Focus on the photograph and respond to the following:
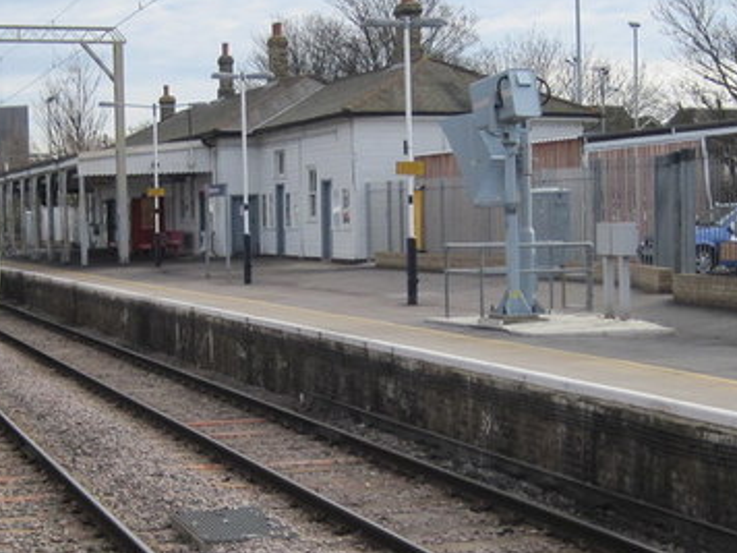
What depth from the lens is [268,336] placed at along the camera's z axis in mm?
19014

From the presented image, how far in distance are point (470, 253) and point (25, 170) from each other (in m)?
33.9

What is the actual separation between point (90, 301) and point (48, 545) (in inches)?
805

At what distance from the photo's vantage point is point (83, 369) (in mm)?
22248

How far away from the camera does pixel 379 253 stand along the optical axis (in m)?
38.8

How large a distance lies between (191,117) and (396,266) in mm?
28260

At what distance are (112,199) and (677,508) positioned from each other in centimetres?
5452

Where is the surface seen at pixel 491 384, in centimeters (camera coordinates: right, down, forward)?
(104, 91, 1310)

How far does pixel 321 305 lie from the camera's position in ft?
87.2

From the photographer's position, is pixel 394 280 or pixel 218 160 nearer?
pixel 394 280

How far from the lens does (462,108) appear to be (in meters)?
43.9

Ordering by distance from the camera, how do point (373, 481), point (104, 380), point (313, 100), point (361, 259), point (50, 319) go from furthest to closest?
point (313, 100), point (361, 259), point (50, 319), point (104, 380), point (373, 481)

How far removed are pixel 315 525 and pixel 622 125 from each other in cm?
6363

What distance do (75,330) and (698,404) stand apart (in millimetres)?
20321

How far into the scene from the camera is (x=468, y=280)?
32.4m

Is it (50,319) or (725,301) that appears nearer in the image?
(725,301)

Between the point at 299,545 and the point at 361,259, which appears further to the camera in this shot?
the point at 361,259

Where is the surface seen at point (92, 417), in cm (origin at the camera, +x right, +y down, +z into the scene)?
(-298, 152, 1667)

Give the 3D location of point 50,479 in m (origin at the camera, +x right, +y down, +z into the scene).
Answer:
(-2.62, 1.67, 12.73)

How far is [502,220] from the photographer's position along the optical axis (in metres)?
35.8

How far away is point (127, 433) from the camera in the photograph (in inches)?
605

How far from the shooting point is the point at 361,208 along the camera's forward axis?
41.6 meters

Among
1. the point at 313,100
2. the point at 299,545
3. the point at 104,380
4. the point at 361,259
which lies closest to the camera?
the point at 299,545
